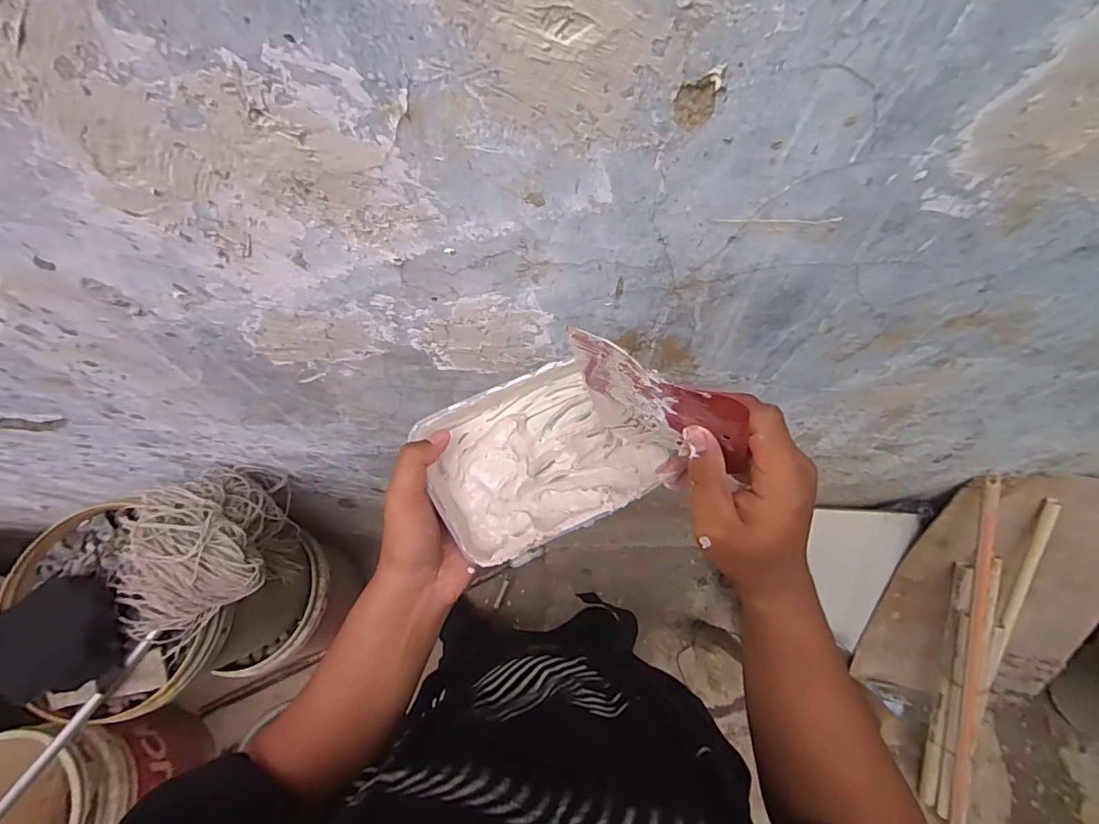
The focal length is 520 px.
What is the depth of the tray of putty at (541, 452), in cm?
38.6
